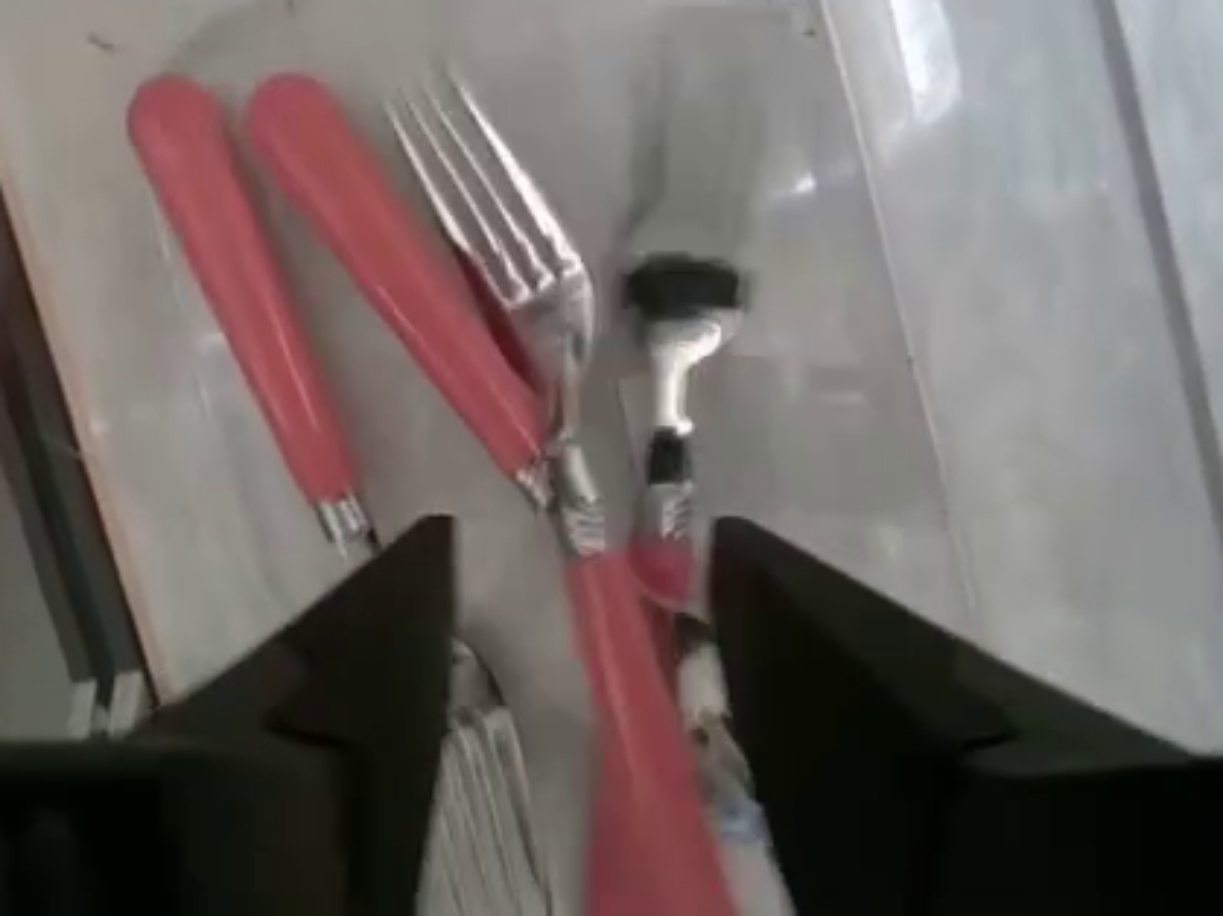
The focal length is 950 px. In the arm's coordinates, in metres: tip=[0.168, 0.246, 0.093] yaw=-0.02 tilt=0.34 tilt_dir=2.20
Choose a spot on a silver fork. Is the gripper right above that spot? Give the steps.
Silver fork: pixel (491, 202)
Going straight down, the gripper lands at: (636, 452)
Gap right in the picture: about -0.031 m
Gap up in the picture: about 0.050 m
Picture right, in the arm's axes = (cos(yaw), sin(yaw)) = (cos(-0.02), sin(-0.02)) = (1.000, -0.020)
Picture up, in the arm's axes = (-sin(yaw), cos(yaw)) = (0.020, 1.000)
Move = gap right * picture right + gap up * picture up = -0.031 * (1.000, -0.020) + 0.050 * (0.020, 1.000) = (-0.030, 0.051) m
Target = tip + move = (0.168, 0.246) + (-0.030, 0.051) = (0.138, 0.297) m
Length of the move = sqrt((-0.030)^2 + 0.051^2) = 0.059 m
Lined up (within 0.02 m)? 0.059 >= 0.02, so no
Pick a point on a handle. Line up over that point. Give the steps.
Handle: pixel (450, 351)
Going straight down, the gripper lands at: (636, 452)
Gap right in the picture: about -0.028 m
Gap up in the picture: about 0.021 m
Picture right, in the arm's axes = (cos(yaw), sin(yaw)) = (cos(-0.02), sin(-0.02)) = (1.000, -0.020)
Picture up, in the arm's axes = (-sin(yaw), cos(yaw)) = (0.020, 1.000)
Move = gap right * picture right + gap up * picture up = -0.028 * (1.000, -0.020) + 0.021 * (0.020, 1.000) = (-0.028, 0.022) m
Target = tip + move = (0.168, 0.246) + (-0.028, 0.022) = (0.140, 0.268) m
Length of the move = sqrt((-0.028)^2 + 0.022^2) = 0.036 m
Lined up before moving (within 0.02 m)? 0.036 >= 0.02, so no
